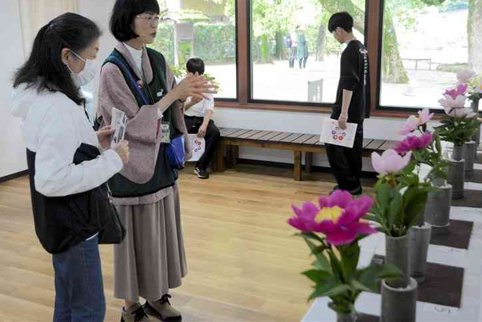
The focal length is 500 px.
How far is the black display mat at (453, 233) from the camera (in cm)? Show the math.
Edges: (432, 229), (470, 236)
True size ~ 12.1 cm
Apparent size = sqrt((470 - 432)**2 + (236 - 229)**2) = 39 px
Distance = focal length * true size / apparent size = 500 * 12.1 / 39 = 155.1 cm
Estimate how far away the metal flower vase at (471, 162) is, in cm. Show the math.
Edges: (471, 140), (468, 178)
True size ~ 16.5 cm
Apparent size = sqrt((471 - 468)**2 + (178 - 140)**2) = 38 px
Distance = focal length * true size / apparent size = 500 * 16.5 / 38 = 217.1 cm
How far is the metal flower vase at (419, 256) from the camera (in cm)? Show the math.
Edges: (424, 223), (418, 282)
True size ~ 15.2 cm
Apparent size = sqrt((424 - 418)**2 + (282 - 223)**2) = 59 px
Distance = focal length * true size / apparent size = 500 * 15.2 / 59 = 128.8 cm
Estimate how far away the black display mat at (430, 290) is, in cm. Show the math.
Edges: (371, 262), (463, 277)
True size ~ 23.9 cm
Apparent size = sqrt((463 - 371)**2 + (277 - 262)**2) = 93 px
Distance = focal length * true size / apparent size = 500 * 23.9 / 93 = 128.5 cm
